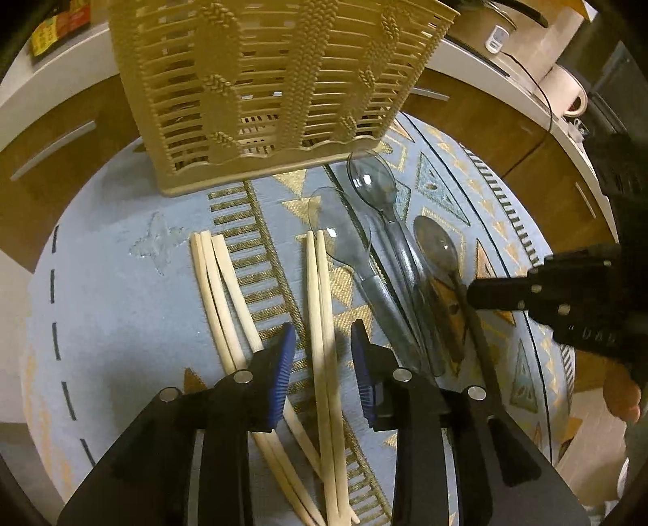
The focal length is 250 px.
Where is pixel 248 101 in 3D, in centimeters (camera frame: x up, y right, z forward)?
(8.4, -3.9, 10.0)

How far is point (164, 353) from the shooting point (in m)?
0.106

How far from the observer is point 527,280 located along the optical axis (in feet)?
0.413

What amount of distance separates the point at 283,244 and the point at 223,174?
6.2 cm

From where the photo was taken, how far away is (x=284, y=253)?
143 millimetres

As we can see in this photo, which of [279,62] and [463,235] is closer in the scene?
[279,62]

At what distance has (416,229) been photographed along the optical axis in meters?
0.173

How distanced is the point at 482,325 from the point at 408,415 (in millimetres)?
131

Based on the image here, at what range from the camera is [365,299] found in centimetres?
14.4

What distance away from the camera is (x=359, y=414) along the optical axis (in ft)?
0.387

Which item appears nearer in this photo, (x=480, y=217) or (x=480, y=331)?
(x=480, y=331)

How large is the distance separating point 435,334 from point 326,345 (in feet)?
0.238

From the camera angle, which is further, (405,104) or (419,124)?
(405,104)

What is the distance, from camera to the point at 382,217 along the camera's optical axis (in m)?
0.169

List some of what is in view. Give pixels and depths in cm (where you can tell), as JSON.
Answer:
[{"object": "tan slotted utensil basket", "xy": [267, 81], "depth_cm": 9.2}, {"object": "round patterned mat", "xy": [122, 300], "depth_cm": 10.9}, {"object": "white counter", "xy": [486, 69]}, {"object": "white mug", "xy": [567, 93]}]

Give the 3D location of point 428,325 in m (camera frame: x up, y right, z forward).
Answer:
(-0.036, 0.066, 0.146)

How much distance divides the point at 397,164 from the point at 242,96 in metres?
0.143

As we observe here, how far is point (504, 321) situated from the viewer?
16.3 cm
